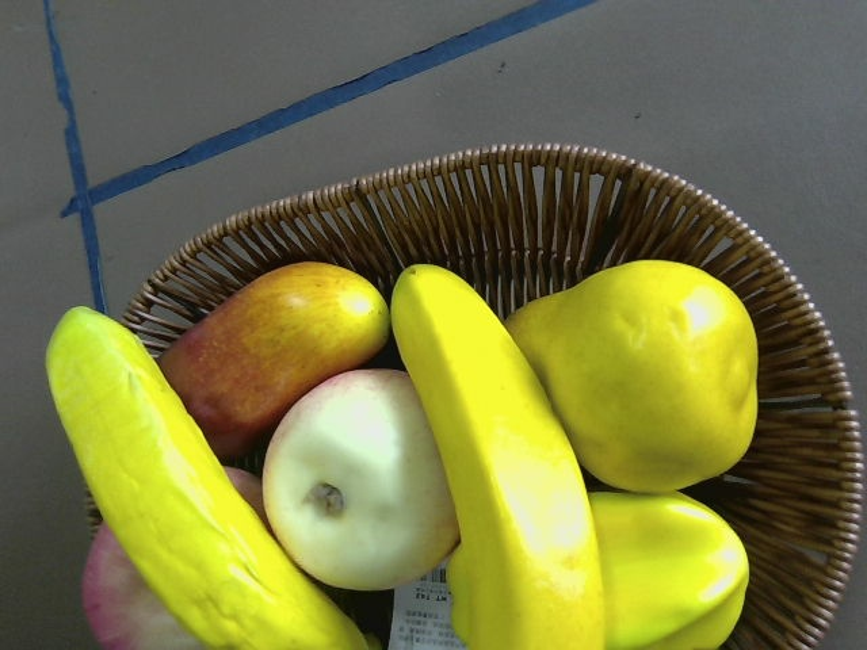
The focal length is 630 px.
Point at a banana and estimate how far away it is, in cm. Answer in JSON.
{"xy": [524, 574], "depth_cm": 17.3}
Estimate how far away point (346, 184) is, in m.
0.253
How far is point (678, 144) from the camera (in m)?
0.261
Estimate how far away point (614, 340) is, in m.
0.191
